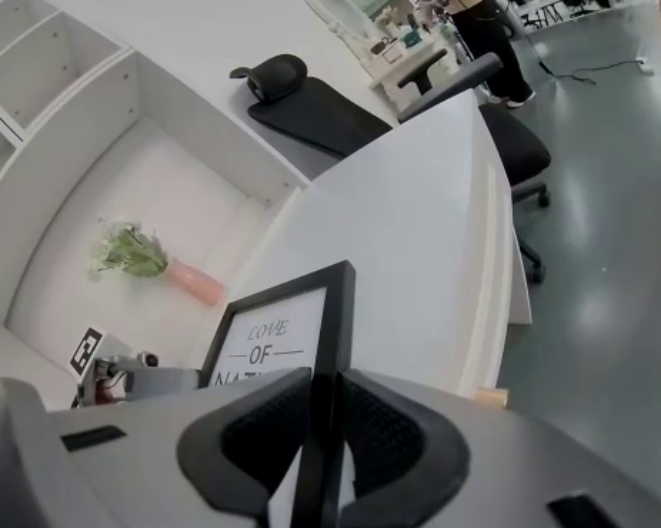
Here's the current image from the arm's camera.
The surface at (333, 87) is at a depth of 84.1 cm.
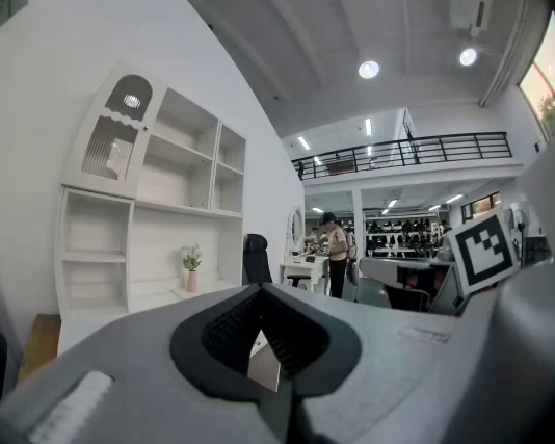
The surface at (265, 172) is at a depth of 182.2 cm.
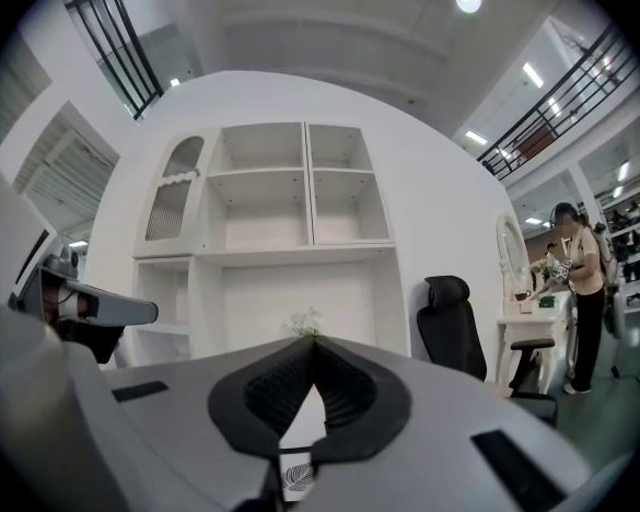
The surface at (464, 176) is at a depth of 107.9 cm.
